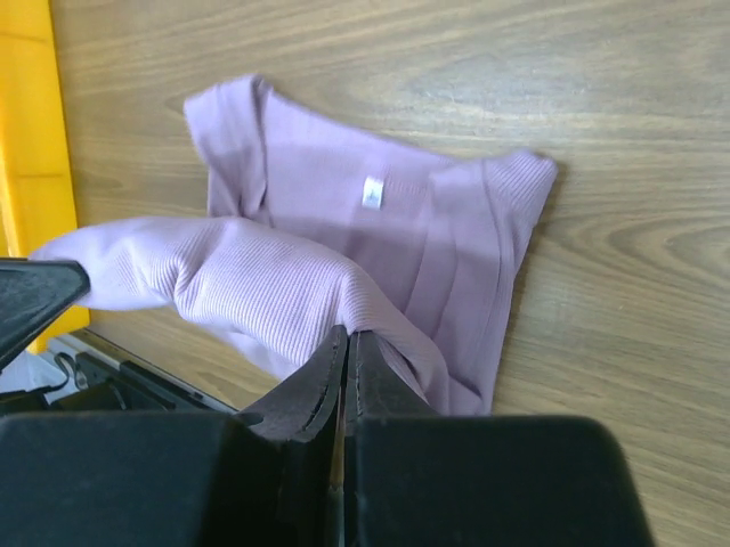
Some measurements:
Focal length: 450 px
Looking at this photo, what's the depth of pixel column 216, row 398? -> 15.7 in
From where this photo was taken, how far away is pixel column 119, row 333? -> 19.0 in
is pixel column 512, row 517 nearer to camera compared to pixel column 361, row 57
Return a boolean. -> True
